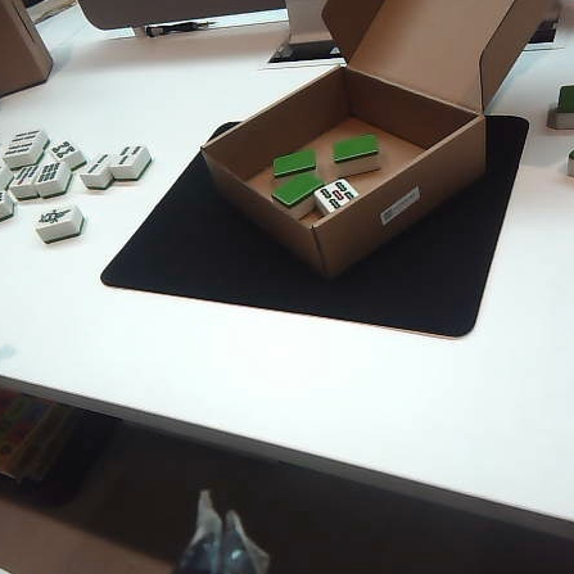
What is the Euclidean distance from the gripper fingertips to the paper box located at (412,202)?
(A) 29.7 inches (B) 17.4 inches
(B) 17.4 inches
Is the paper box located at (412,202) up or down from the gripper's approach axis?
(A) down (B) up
(A) down
